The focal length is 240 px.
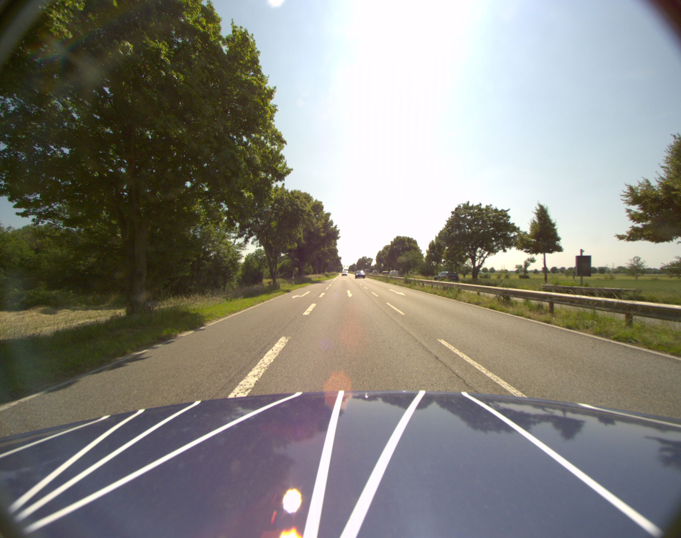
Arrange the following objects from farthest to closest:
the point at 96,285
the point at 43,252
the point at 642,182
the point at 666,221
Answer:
the point at 43,252
the point at 96,285
the point at 642,182
the point at 666,221

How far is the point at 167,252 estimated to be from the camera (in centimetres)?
872

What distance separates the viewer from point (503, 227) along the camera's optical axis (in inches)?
1402

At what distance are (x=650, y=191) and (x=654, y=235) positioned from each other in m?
4.16

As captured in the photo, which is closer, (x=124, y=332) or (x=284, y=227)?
(x=124, y=332)

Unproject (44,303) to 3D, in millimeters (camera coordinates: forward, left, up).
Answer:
(18014, 22405, -2410)

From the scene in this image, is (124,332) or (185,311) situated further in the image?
(185,311)

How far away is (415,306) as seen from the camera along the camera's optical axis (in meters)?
10.6

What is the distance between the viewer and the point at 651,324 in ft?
15.9

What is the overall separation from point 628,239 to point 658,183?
376cm

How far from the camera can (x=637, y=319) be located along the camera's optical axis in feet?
16.5

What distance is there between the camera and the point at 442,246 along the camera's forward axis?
37.6 m

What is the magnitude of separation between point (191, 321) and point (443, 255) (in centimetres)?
4729

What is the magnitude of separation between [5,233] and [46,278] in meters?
5.52

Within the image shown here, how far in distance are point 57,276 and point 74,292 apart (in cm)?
231

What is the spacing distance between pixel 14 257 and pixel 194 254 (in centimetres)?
2526

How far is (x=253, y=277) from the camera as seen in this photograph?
119 ft

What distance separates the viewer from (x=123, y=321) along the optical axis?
23.6 ft

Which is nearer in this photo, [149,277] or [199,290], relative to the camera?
[149,277]

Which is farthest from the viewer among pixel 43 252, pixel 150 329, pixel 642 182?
pixel 43 252

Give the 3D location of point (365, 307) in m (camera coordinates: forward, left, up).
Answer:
(10.71, -1.06, -1.59)

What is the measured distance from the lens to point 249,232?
20036mm

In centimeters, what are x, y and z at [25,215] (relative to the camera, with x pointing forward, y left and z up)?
(863, 1140, 204)
